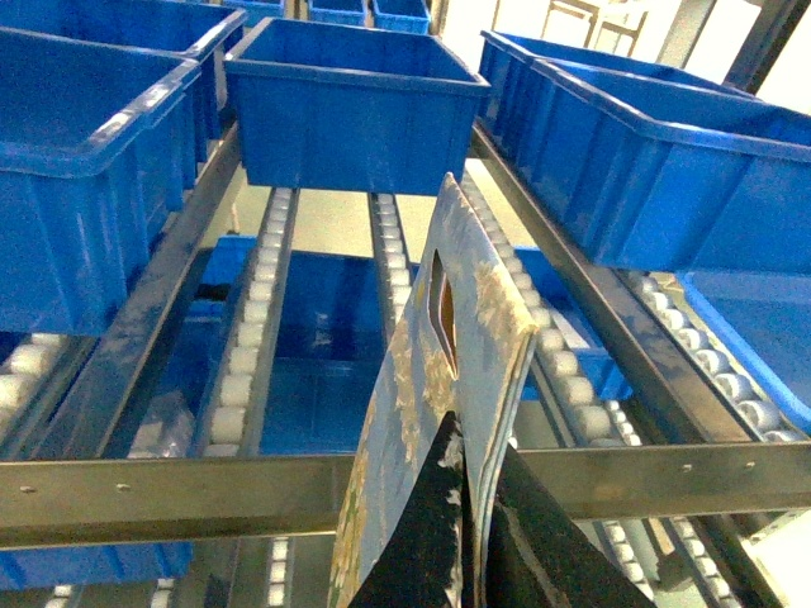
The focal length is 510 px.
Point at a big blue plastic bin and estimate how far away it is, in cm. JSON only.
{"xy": [327, 114], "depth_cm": 70.4}
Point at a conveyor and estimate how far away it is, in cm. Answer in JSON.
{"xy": [693, 402], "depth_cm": 45.0}
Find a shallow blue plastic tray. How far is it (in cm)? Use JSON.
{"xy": [748, 298], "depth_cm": 63.1}
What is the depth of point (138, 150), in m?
0.453
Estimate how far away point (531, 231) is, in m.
0.738
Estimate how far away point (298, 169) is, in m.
0.763
